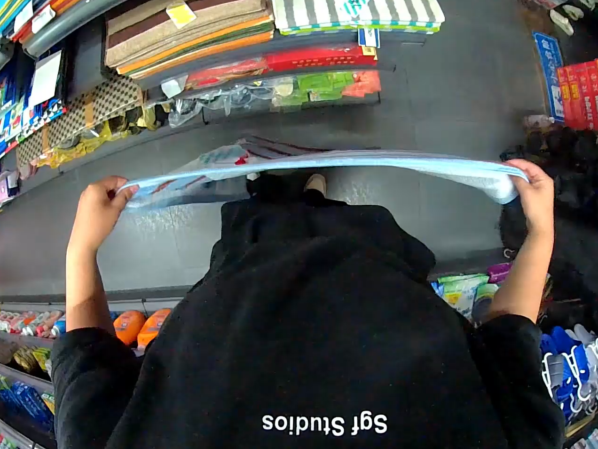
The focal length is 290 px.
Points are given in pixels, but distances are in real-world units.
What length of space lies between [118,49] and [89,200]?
0.350 meters

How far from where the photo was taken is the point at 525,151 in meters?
1.246

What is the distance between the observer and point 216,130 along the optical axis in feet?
3.849

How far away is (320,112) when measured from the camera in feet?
3.774

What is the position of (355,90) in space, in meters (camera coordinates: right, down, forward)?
(0.213, -0.511, 0.998)

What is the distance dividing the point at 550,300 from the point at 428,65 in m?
1.392

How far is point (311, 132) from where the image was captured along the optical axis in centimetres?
125.3

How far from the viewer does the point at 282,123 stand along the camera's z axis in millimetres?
1177

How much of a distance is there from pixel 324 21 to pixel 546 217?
53.2 centimetres

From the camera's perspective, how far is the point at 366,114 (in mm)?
1183

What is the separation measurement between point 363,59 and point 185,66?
1.596 ft

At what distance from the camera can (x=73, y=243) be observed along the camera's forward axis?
11.83 inches

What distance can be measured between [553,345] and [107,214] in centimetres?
124.2

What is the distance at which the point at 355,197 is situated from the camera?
129.4cm

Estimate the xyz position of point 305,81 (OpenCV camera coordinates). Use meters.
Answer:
(0.024, -0.502, 0.927)

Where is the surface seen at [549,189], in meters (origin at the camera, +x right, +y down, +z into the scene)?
(0.391, -0.068, 0.323)

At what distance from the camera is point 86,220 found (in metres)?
0.311
